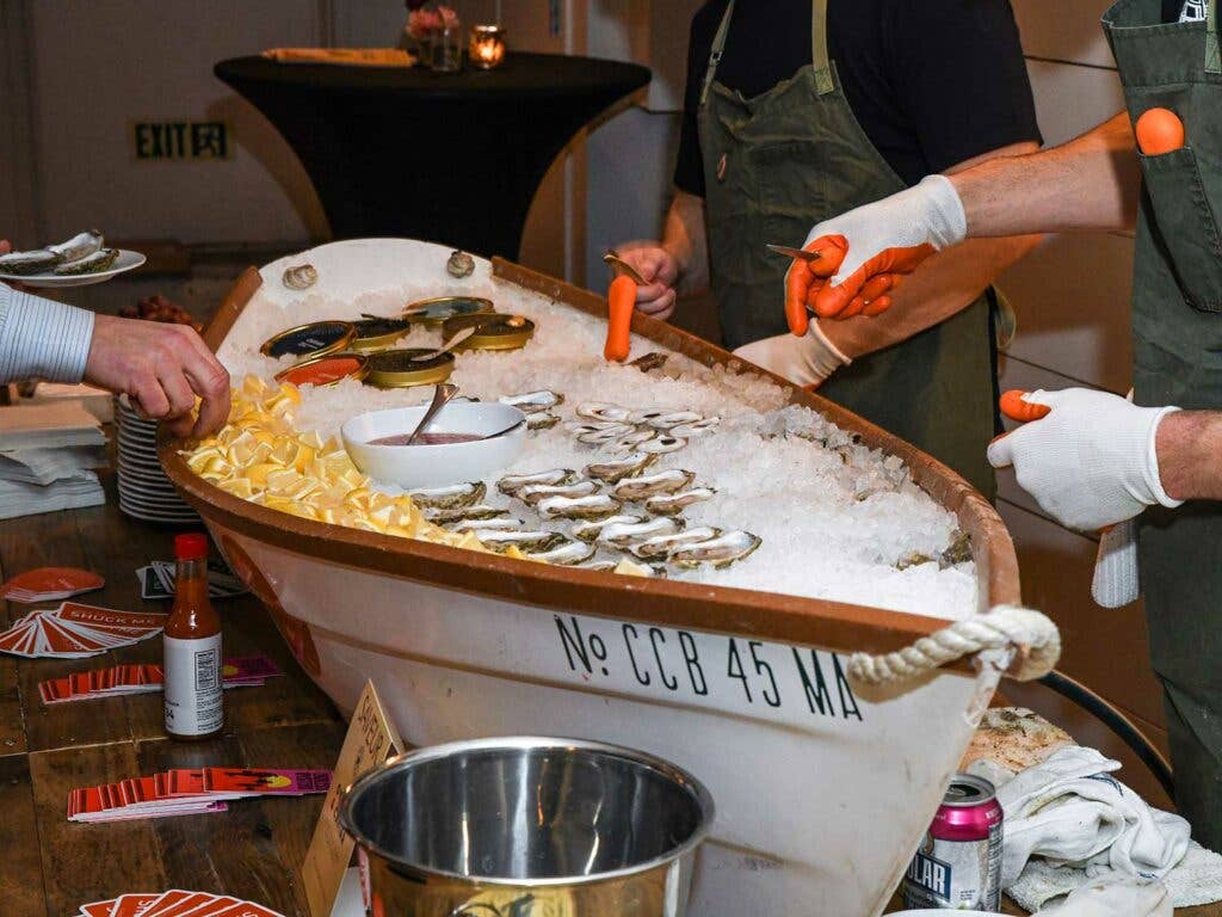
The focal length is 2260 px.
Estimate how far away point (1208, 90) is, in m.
2.23
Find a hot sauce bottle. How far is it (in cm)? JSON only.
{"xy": [192, 648], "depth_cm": 223.9}
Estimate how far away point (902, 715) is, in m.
1.80
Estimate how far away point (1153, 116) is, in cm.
225.8
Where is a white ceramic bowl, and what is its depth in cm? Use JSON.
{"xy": [440, 455], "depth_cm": 238.3}
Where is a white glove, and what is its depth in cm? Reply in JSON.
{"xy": [1086, 457], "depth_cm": 224.8}
